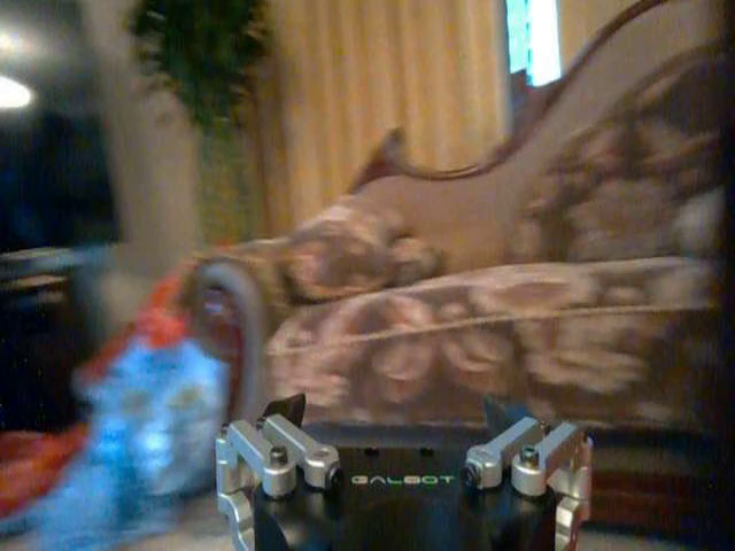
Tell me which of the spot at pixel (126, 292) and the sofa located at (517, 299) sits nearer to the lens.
sofa located at (517, 299)
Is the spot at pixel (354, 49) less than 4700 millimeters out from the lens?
Yep
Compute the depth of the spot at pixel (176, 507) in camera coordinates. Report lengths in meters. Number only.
1.220
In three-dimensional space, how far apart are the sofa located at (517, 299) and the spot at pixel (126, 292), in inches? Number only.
93.2
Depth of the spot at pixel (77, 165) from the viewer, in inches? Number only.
82.2
